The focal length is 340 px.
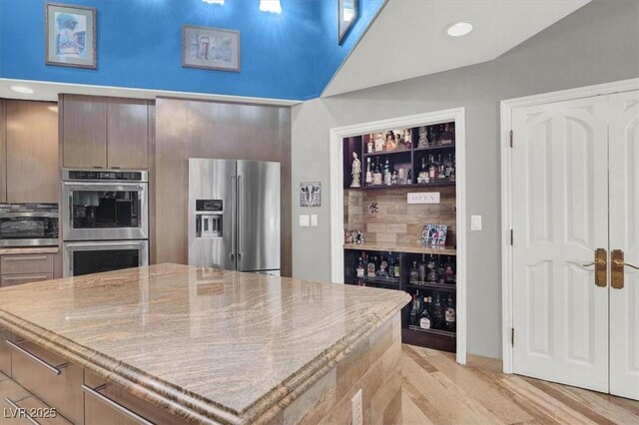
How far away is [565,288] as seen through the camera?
2.43 m

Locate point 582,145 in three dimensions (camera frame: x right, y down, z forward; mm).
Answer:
(1824, -467, 2369)

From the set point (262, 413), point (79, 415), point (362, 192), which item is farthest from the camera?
point (362, 192)

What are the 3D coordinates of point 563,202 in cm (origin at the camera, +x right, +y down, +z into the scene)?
(174, -7, 243)

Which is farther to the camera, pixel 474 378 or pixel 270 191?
pixel 270 191

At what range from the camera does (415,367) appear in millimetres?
2836

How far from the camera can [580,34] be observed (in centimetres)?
237

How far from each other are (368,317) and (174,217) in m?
2.88

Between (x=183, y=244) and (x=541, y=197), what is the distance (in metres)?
3.18

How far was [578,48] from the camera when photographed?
7.78ft

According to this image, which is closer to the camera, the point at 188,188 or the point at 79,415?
the point at 79,415

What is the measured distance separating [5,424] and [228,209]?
2.30m

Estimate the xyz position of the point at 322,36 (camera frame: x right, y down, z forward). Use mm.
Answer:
(36, -1798, 3486)

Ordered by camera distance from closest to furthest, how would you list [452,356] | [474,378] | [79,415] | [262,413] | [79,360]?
[262,413] < [79,360] < [79,415] < [474,378] < [452,356]

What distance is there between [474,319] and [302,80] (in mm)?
2837

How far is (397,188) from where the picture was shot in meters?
3.97

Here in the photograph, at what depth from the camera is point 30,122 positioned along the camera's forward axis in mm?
3637

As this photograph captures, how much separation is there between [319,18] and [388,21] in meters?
1.83

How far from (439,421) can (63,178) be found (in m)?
3.73

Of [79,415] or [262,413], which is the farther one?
[79,415]

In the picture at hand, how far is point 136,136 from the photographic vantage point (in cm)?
351

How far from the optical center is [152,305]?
1.22 m

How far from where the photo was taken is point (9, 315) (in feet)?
3.70
